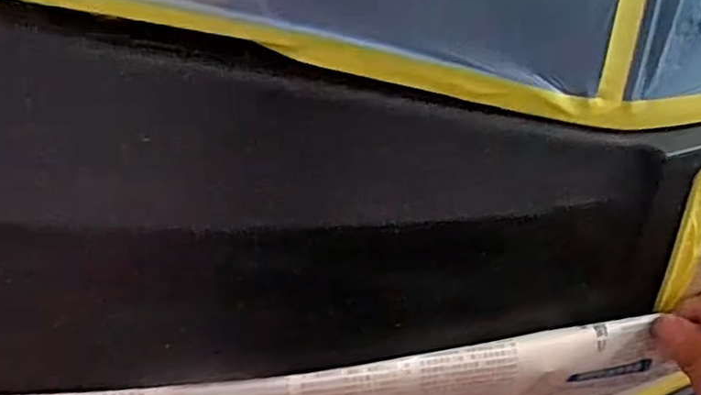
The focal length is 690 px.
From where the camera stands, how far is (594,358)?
362 mm

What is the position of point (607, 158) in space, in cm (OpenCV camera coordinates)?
(13.1, -2.0, 33.1)

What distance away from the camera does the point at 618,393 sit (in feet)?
1.512

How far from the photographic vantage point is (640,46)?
310 millimetres

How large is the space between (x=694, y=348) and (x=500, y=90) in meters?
0.189

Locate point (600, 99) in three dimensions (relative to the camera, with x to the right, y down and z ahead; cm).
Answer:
(12.0, -4.6, 31.3)

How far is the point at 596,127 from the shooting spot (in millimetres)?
323

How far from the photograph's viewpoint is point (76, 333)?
322mm

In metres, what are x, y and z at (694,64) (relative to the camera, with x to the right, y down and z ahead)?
(0.171, -0.066, 0.320)

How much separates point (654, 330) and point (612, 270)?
4.8 centimetres

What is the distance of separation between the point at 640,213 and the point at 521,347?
0.095 metres

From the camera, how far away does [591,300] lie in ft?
1.215

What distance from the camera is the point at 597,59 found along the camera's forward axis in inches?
12.12

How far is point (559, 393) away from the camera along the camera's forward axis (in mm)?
459

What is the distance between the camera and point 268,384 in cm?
33.0
